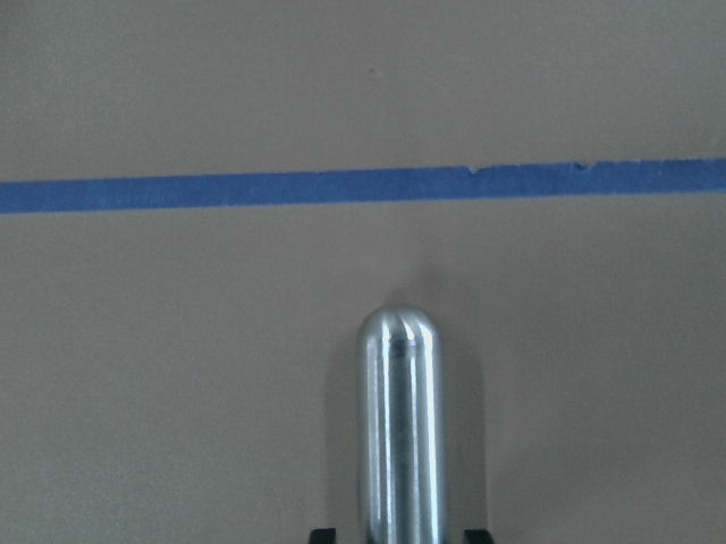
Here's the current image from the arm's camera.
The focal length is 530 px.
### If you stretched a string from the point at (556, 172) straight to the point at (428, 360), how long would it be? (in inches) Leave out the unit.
3

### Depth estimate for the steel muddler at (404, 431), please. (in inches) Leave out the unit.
6

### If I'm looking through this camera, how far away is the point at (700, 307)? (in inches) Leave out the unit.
6

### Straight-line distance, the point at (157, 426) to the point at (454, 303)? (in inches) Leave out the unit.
4

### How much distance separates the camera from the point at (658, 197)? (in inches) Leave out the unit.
6

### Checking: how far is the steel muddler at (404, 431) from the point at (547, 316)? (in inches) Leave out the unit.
2

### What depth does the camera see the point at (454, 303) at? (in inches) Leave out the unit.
6

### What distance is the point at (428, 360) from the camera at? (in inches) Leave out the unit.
6

